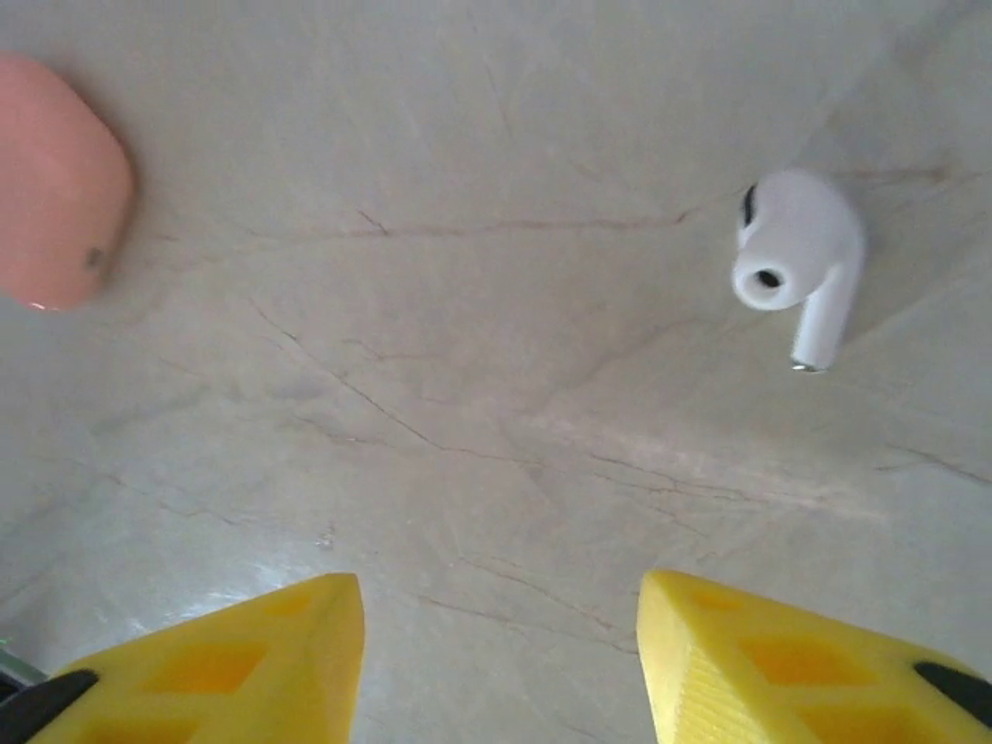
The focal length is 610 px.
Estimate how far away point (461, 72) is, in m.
0.110
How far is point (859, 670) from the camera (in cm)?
6.2
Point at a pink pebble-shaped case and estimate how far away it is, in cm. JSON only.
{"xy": [67, 182], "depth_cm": 13.8}
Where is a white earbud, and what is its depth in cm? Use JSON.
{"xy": [800, 236], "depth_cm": 9.1}
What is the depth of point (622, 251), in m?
0.110
